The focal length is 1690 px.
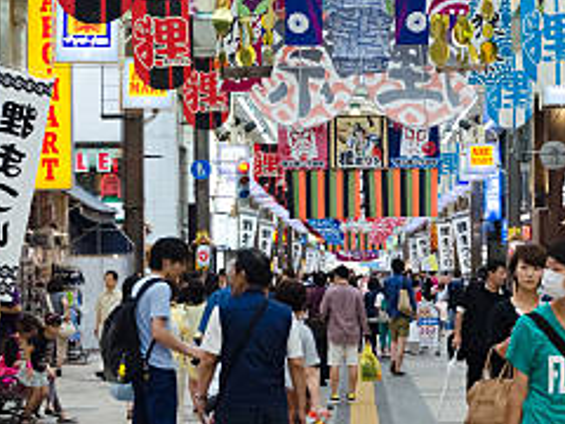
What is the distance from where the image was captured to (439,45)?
958 inches

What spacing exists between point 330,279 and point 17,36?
43.4ft

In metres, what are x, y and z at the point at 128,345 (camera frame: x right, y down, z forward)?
(-0.94, 0.81, 10.37)

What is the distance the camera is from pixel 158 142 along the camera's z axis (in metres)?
40.9

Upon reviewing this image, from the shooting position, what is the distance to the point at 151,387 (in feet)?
34.3

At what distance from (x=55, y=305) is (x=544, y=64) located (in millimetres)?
8586

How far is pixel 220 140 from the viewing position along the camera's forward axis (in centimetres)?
4765

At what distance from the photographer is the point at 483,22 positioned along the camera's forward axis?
2452 centimetres

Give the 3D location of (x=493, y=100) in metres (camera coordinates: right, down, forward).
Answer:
(3.86, -2.05, 30.98)

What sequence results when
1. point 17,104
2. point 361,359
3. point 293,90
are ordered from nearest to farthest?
point 17,104
point 361,359
point 293,90

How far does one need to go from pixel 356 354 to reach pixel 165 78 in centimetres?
617

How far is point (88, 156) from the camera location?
3593 cm

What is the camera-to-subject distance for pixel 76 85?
117ft

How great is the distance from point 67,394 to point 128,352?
1196cm

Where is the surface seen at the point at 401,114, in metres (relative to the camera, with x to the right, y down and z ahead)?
(2.93, -2.41, 41.75)

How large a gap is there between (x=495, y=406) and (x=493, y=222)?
128ft

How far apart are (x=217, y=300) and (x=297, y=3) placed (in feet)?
80.5

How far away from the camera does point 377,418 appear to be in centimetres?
1792

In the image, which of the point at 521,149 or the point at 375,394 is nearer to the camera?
the point at 375,394

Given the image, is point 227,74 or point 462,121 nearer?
point 227,74

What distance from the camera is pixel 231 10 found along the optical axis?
24.7m

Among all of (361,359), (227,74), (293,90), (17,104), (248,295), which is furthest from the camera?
(293,90)

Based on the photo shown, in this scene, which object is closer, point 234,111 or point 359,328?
point 359,328
